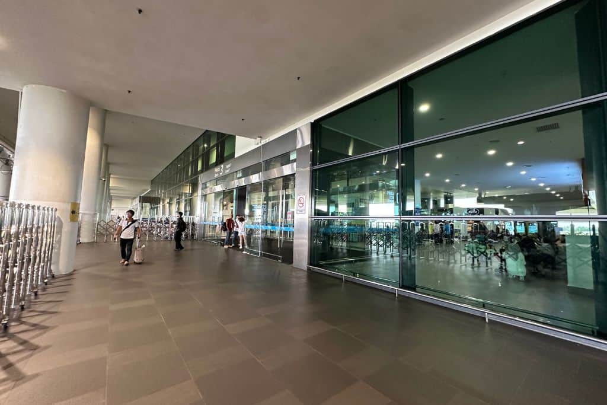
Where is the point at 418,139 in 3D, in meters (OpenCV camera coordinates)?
(2.10, -1.16, 4.62)

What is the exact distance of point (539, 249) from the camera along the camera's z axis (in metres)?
3.58

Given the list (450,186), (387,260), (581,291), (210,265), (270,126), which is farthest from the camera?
(270,126)

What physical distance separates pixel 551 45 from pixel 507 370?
4.12 meters

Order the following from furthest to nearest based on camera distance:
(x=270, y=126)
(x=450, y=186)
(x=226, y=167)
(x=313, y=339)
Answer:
(x=226, y=167) > (x=270, y=126) > (x=450, y=186) > (x=313, y=339)

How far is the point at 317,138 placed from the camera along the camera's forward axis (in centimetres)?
705

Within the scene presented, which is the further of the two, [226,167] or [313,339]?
[226,167]

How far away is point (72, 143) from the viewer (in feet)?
18.4

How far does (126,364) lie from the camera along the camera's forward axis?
219 centimetres

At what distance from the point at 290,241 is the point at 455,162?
219 inches

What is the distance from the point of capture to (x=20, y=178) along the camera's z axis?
5152 mm

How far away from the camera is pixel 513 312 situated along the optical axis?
350cm

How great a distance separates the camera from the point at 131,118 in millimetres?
11602

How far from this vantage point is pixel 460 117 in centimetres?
426

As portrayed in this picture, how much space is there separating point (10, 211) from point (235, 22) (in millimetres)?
3767

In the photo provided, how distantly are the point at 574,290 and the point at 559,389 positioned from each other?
221cm

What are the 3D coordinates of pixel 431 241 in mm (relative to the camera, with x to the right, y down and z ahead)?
(2408, 726, 4766)

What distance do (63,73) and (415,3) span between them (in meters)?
6.35

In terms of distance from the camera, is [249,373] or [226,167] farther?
[226,167]

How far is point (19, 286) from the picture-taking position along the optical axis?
3543 mm

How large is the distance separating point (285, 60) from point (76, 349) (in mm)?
4847

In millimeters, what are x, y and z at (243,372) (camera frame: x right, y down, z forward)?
(-499, 1420, 2117)

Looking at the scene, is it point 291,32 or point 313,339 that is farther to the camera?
point 291,32
